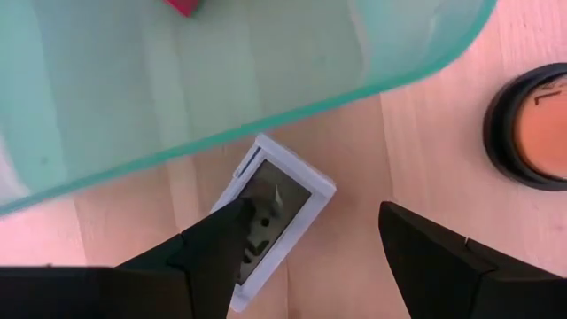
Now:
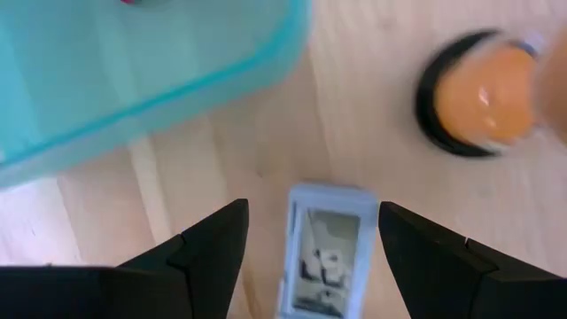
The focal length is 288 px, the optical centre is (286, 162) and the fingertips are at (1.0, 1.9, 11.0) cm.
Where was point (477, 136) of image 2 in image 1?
[556, 164]
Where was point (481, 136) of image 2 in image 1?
[560, 163]
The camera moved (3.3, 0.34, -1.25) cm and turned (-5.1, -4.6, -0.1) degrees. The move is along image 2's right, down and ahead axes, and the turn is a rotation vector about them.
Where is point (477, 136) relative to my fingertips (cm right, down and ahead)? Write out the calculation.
Same point in image 1: (556, 164)
Lens distortion: small
With the camera's turn undone = (556, 164) rotated by (5.1, 4.6, 0.1) degrees = (604, 138)
Disparity in x = 604 - 477 = 127 px
Pixels from centre = 604 - 286 = 318 px
Depth = (focal length * move right - pixels from centre * move ahead) / disparity = (288 * 3.3 - 318 * (-1.25)) / 127 = (950.4 - (-397.5)) / 127 = 1347.9 / 127 = 10.6 cm
Right of the camera ≈ 7.2 cm
Down from the camera ≈ -0.9 cm
From the fingertips = (right, down, depth) - fingertips = (7.2, -0.9, 10.6) - (1.0, 1.9, 11.0) = (6.2, -2.8, -0.4) cm
Between the fingers? no
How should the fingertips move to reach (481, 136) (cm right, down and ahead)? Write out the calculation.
Same point in image 1: (560, 163)
Lens distortion: small
With the camera's turn undone = (560, 163) rotated by (5.1, 4.6, 0.1) degrees = (609, 137)
Disparity in x = 609 - 481 = 128 px
Pixels from centre = 609 - 286 = 323 px
Depth = (focal length * move right - pixels from centre * move ahead) / disparity = (288 * 3.3 - 323 * (-1.25)) / 128 = (950.4 - (-403.75)) / 128 = 1354.15 / 128 = 10.6 cm
Right of the camera = (x - centre x) * depth / focal length = (481 - 286) * 10.6 / 288 = 7.2 cm
Down from the camera = (y - centre y) * depth / focal length = (136 - 162) * 10.6 / 288 = -1.0 cm
From the fingertips = (right, down, depth) - fingertips = (7.2, -1.0, 10.6) - (1.0, 1.9, 11.0) = (6.2, -2.9, -0.4) cm
Between the fingers? no
